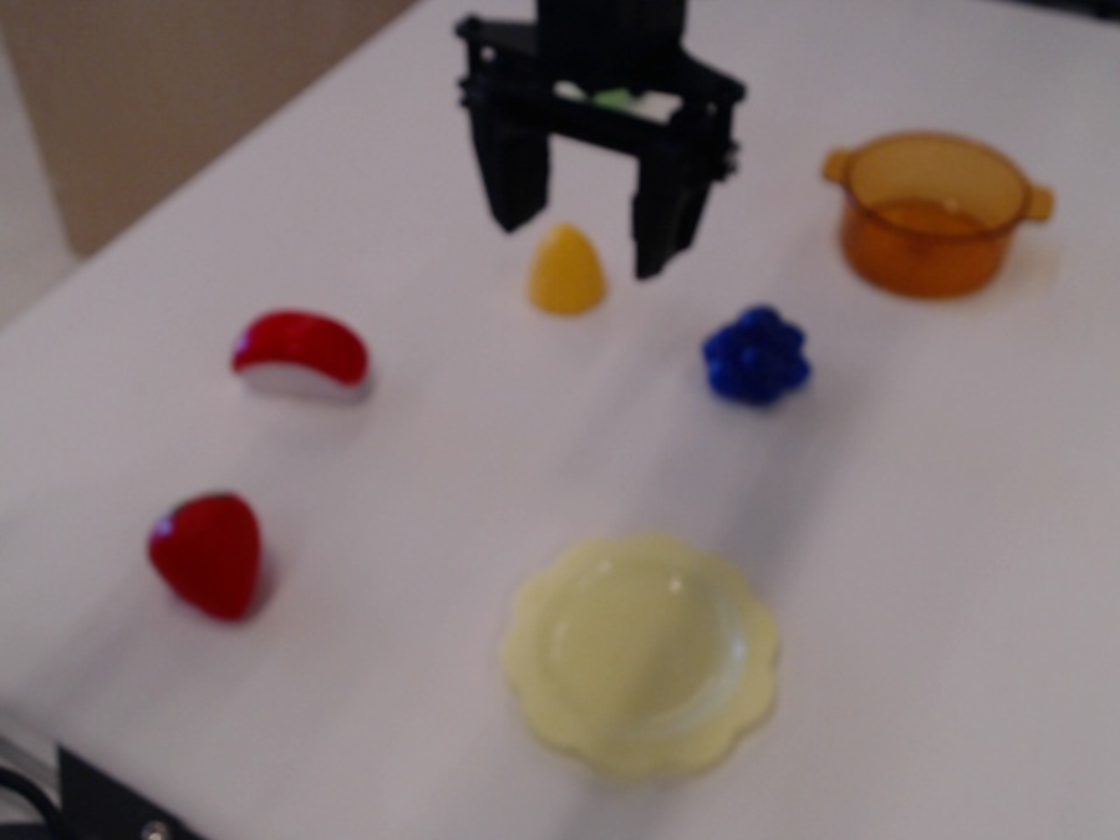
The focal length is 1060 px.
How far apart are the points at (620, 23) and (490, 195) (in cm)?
8.2
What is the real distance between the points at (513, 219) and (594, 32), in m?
0.083
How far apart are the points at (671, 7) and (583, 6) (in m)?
0.038
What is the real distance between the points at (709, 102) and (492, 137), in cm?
7.9
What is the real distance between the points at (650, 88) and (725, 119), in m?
0.024
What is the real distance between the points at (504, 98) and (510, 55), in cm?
1.6
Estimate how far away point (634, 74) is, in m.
0.318
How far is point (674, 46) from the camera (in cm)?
33.3
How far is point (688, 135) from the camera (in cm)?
31.8
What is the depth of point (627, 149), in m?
0.336
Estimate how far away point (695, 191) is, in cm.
34.8
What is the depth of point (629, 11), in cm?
31.1
